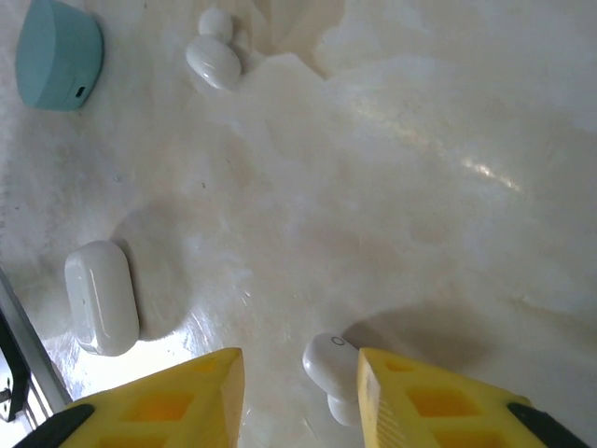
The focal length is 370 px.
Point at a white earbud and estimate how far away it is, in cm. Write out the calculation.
Position in the image: (329, 366)
Edge pixels: (330, 333), (331, 413)
Apparent size = sqrt((331 - 330)^2 + (413 - 333)^2) = 80 px
Real size ≈ 2.5 cm
Distance from the camera = focal length * real size / apparent size = 370 * 2.5 / 80 = 11.6 cm
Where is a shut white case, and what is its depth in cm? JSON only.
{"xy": [101, 297], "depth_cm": 17.7}
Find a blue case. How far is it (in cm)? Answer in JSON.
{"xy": [58, 53], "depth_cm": 17.1}
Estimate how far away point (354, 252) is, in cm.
11.2
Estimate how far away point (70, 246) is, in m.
0.236
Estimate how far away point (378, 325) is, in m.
0.109
